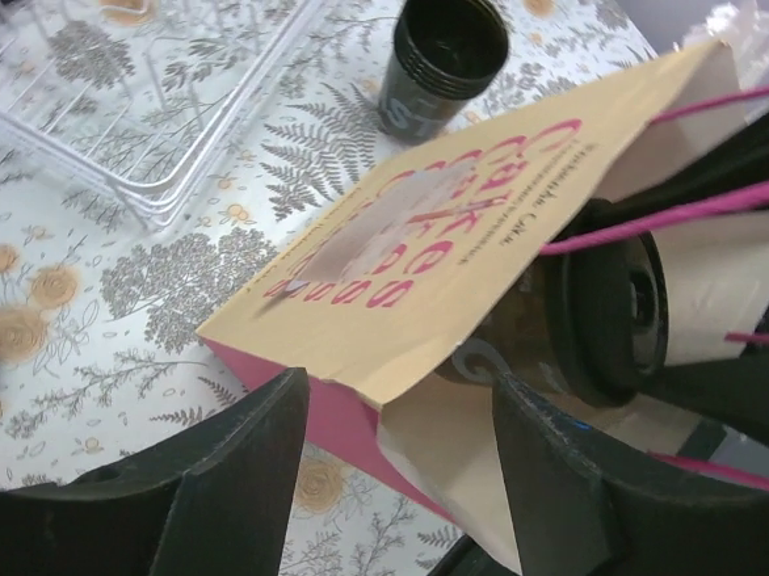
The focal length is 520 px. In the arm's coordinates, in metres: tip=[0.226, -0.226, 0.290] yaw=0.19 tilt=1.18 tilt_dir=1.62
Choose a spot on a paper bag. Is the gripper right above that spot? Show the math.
Paper bag: at (370, 333)
Where the gripper would land: (398, 381)
Offset right in the picture ~ -0.001 m
Offset up in the picture ~ 0.020 m
Picture right, in the arm's axes = (cos(yaw), sin(yaw)) = (cos(0.19), sin(0.19)) = (0.982, 0.189)
Picture up, in the arm's axes = (-sin(yaw), cos(yaw)) = (-0.189, 0.982)
Move = offset right * picture right + offset up * picture up = -0.001 * (0.982, 0.189) + 0.020 * (-0.189, 0.982) = (-0.005, 0.019) m
New position = tip + move = (0.226, -0.226) + (-0.005, 0.019) = (0.221, -0.207) m
Length of the move = sqrt((-0.005)**2 + 0.019**2) = 0.01965 m
Lined up (within 0.02 m)? 0.01965 < 0.02, so yes
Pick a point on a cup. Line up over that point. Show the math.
Cup: at (449, 42)
Where the gripper would land: (398, 381)
Offset right in the picture ~ 0.106 m
Offset up in the picture ~ 0.325 m
Picture right, in the arm's axes = (cos(yaw), sin(yaw)) = (cos(0.19), sin(0.19)) = (0.982, 0.189)
Picture up, in the arm's axes = (-sin(yaw), cos(yaw)) = (-0.189, 0.982)
Move = offset right * picture right + offset up * picture up = 0.106 * (0.982, 0.189) + 0.325 * (-0.189, 0.982) = (0.043, 0.339) m
New position = tip + move = (0.226, -0.226) + (0.043, 0.339) = (0.269, 0.113) m
Length of the move = sqrt(0.043**2 + 0.339**2) = 0.342 m
Lined up before the move (within 0.02 m)? 0.342 >= 0.02, so no
